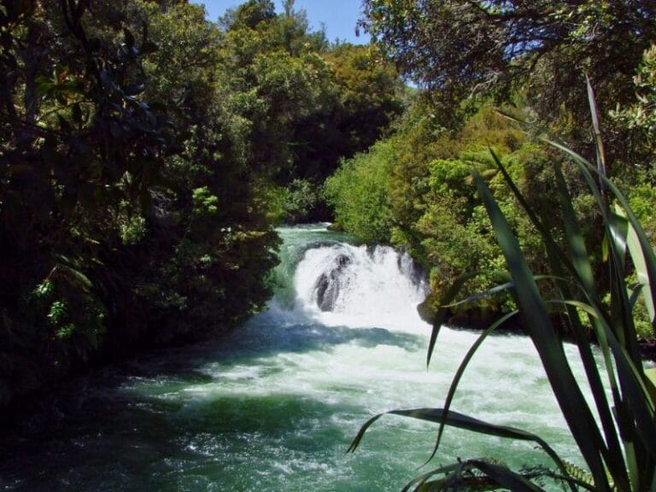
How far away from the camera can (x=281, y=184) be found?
2888 cm

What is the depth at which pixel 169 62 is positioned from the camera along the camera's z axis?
35.7 ft

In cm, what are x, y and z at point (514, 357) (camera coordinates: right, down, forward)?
(357, 213, 1141)

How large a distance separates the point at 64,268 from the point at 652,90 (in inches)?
260

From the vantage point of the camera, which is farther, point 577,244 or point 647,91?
point 647,91

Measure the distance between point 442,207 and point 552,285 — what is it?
437 cm

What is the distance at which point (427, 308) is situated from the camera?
14812 mm

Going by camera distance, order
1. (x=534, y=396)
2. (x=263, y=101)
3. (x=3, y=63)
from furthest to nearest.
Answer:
(x=263, y=101), (x=534, y=396), (x=3, y=63)

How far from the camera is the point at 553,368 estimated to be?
142 cm

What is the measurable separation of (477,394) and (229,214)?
220 inches

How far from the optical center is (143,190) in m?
2.13

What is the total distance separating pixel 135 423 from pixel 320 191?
20.9m

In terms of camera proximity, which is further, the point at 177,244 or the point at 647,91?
the point at 177,244

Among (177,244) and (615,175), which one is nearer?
(615,175)

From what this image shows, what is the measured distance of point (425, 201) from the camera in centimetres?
1527

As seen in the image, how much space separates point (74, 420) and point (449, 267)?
8.85 metres

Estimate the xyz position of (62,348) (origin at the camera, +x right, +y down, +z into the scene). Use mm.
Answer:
(-3275, 1261, 7367)

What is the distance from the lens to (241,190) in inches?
460

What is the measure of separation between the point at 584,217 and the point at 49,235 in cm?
913

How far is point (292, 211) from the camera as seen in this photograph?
2711 centimetres

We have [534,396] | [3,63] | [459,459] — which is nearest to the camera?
[459,459]

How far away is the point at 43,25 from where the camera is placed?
28.3ft

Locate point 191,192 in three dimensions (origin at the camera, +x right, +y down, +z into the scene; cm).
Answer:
(-249, -97, 1089)
